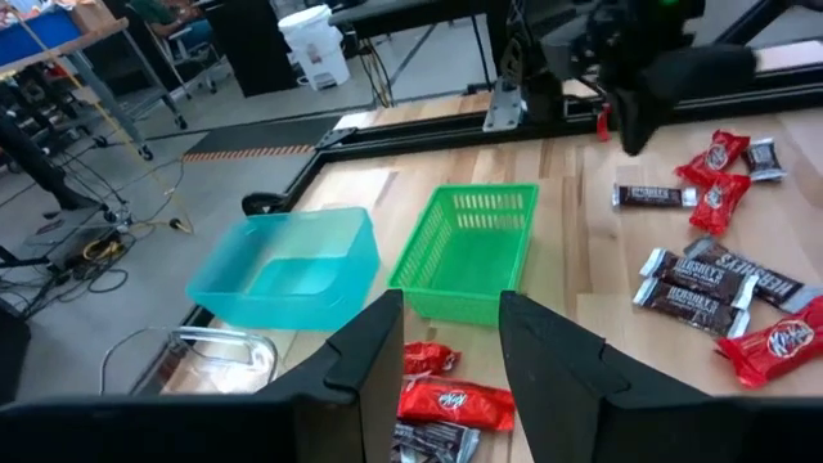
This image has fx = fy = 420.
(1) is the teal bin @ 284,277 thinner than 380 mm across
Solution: Yep.
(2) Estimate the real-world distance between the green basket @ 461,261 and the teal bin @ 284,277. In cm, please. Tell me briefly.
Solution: The green basket @ 461,261 and the teal bin @ 284,277 are 22.0 cm apart.
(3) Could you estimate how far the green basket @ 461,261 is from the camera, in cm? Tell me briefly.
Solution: The camera sees the green basket @ 461,261 at a depth of 44.3 cm.
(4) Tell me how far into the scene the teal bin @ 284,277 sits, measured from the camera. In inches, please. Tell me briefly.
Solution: From where the picture was taken, the teal bin @ 284,277 is about 20.1 in away.
